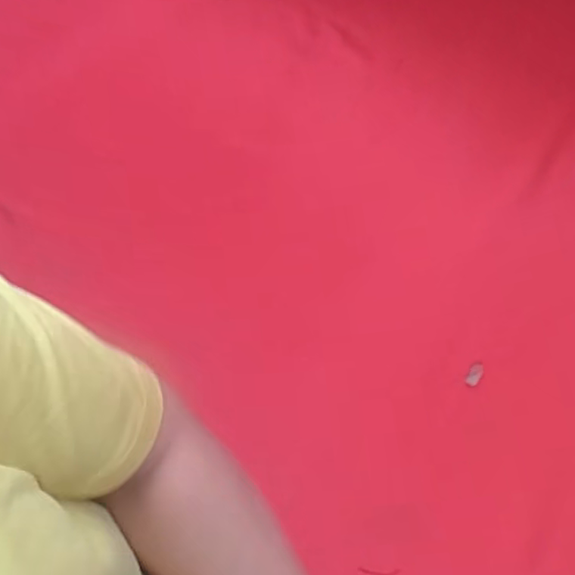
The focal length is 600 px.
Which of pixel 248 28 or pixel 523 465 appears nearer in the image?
pixel 523 465

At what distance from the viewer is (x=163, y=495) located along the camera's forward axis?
331 millimetres

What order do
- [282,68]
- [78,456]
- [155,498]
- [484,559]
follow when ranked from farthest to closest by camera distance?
[282,68] > [484,559] > [155,498] > [78,456]

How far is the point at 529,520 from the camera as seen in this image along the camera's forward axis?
1.332 ft

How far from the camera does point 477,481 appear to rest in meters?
0.422

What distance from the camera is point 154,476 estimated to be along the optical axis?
0.332m

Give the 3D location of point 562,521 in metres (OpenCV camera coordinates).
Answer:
(0.182, 0.154, 0.406)

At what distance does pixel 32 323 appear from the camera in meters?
0.272

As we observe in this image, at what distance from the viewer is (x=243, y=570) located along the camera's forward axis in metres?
0.336

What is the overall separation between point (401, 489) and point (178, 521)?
168 mm

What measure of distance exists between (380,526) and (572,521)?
0.415ft

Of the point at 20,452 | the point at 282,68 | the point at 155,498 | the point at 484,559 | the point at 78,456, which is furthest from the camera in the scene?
the point at 282,68

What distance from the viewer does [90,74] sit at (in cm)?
66.7

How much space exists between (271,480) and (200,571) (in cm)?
12.4

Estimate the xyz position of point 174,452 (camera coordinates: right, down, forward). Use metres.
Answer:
(-0.062, 0.090, 0.338)

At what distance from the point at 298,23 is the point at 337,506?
50.1cm

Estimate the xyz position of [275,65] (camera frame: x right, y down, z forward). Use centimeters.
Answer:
(-1.5, -26.1, 68.4)

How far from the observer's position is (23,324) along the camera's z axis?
0.266 meters

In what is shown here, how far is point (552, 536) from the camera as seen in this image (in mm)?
401

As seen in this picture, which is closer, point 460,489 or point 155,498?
point 155,498

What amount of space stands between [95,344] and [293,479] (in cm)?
20.3

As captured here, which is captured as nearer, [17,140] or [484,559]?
[484,559]

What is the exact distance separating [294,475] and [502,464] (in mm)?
148
